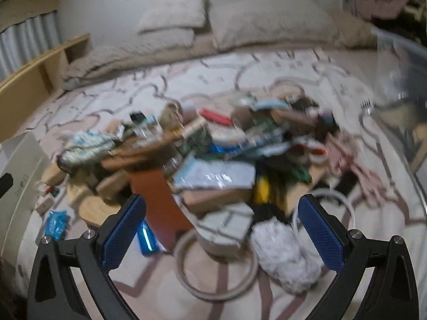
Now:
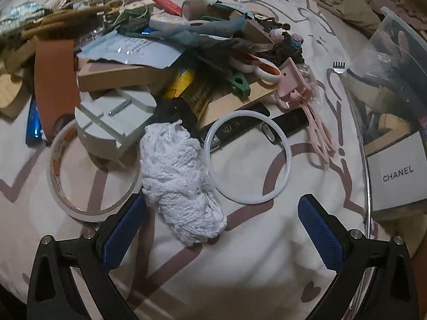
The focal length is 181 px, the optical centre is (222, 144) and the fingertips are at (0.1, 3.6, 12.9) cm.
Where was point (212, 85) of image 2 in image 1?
[280, 178]
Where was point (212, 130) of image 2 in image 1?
[295, 215]
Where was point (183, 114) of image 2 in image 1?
[274, 211]
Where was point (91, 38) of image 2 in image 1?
[172, 164]
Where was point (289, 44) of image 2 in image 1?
[324, 122]
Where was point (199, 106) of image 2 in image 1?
[280, 200]
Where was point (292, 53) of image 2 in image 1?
[328, 127]
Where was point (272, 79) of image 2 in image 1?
[322, 159]
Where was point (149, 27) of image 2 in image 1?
[214, 144]
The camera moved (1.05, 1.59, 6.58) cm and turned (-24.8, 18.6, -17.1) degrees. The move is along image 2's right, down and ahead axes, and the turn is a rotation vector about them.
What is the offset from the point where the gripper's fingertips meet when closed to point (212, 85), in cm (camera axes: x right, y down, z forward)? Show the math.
In image 1: (280, 178)
Lens distortion: too large to triangulate
Depth by eye ≈ 16.6 cm
Right of the camera ≈ -1.0 cm
Down from the camera ≈ -5.6 cm
Offset = (right, down, depth) - fingertips = (-1.0, -5.6, 16.6) - (0.1, 3.6, 12.9) = (-1.1, -9.2, 3.7) cm
Would the fingertips close on that exact spot? no
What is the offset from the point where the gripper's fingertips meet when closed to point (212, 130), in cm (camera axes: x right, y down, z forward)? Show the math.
In image 1: (295, 215)
Lens distortion: too large to triangulate
Depth by eye ≈ 14.8 cm
Right of the camera = (x - centre x) * depth / focal length = (212 - 222) * 14.8 / 181 = -0.8 cm
Down from the camera = (y - centre y) * depth / focal length = (130 - 144) * 14.8 / 181 = -1.1 cm
Offset = (right, down, depth) - fingertips = (-0.8, -1.1, 14.8) - (0.1, 3.6, 12.9) = (-0.9, -4.7, 1.9) cm
Would the fingertips close on that exact spot? no
